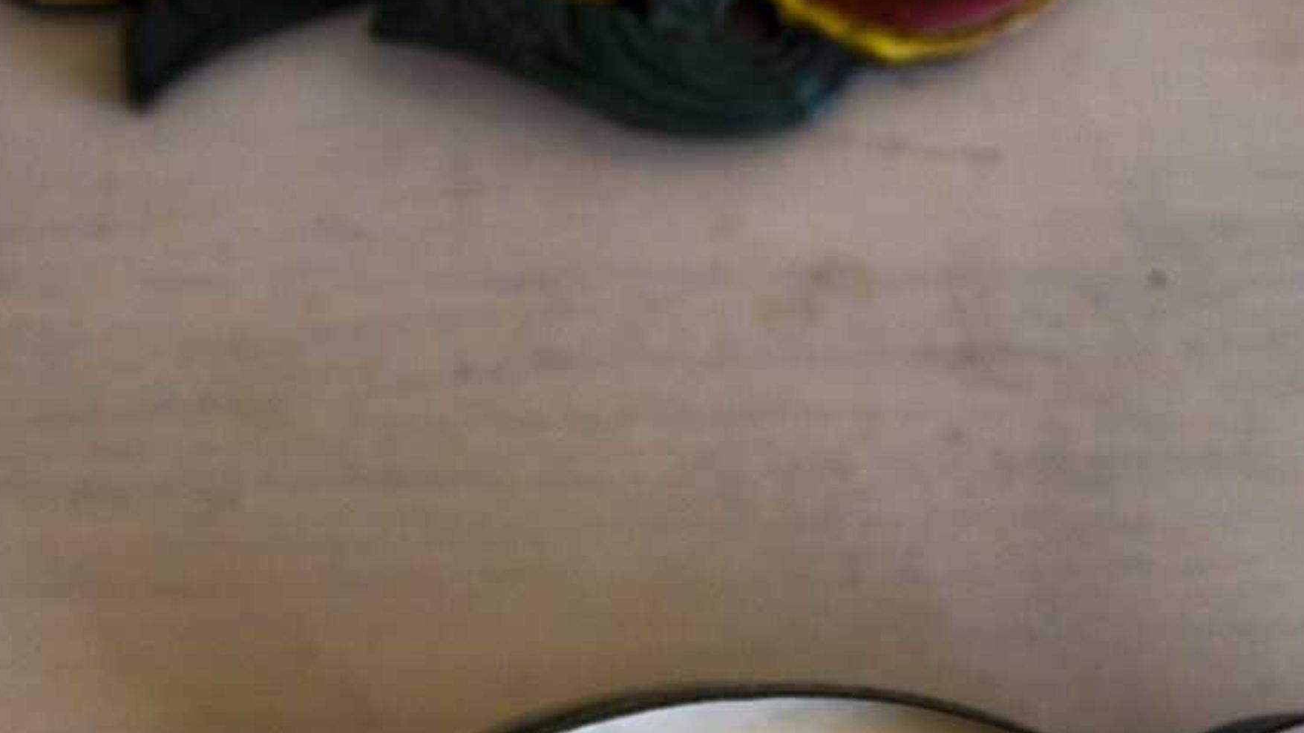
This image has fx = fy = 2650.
the dark metal tin rim at pixel 557,730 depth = 311 millimetres
sensor-to-green leaf detail on carving at pixel 628,46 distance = 345 millimetres
sensor-to-pixel 873,633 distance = 341 millimetres
